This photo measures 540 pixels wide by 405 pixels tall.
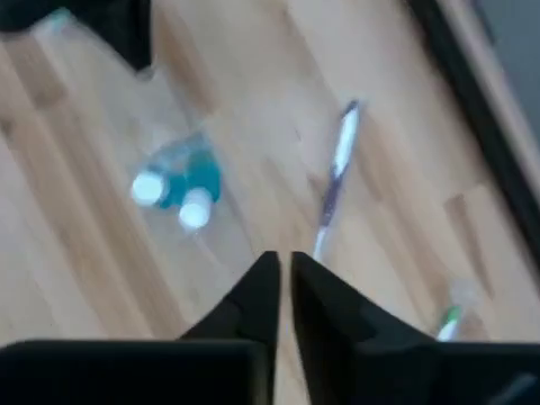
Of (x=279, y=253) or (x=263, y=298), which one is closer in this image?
(x=263, y=298)

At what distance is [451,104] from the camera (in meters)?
0.344

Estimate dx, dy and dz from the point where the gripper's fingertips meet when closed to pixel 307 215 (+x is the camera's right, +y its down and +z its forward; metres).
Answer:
(0.031, -0.007, 0.242)

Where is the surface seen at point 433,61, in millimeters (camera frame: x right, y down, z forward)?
(149, -129, 342)

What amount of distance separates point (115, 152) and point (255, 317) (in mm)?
330

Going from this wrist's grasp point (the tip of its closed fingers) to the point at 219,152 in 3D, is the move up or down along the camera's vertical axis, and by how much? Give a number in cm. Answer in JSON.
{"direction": "up", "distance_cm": 6.7}

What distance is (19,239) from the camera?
1.172ft

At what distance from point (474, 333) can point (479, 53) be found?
256mm

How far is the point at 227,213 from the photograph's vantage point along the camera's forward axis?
0.353 metres

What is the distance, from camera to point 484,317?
0.353m

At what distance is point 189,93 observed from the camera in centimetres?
34.8

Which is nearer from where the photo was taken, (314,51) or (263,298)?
(263,298)

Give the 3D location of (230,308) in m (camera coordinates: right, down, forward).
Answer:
(-0.008, 0.020, 0.069)

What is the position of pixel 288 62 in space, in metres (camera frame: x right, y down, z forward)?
(0.017, -0.131, 0.345)

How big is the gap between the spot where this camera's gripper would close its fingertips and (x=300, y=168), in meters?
0.247

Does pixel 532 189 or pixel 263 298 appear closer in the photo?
pixel 263 298

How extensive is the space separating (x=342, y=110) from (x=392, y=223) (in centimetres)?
11.5

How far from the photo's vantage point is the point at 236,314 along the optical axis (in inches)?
2.63

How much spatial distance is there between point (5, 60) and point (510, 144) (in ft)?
1.591

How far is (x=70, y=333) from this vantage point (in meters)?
0.361

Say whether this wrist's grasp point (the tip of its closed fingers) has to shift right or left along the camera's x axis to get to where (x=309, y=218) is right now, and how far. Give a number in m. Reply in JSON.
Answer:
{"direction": "right", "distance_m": 0.033}

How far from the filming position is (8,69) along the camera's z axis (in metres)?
0.349

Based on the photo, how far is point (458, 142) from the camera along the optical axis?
0.346 m

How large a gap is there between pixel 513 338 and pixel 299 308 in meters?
0.357

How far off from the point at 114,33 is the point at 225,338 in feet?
0.815
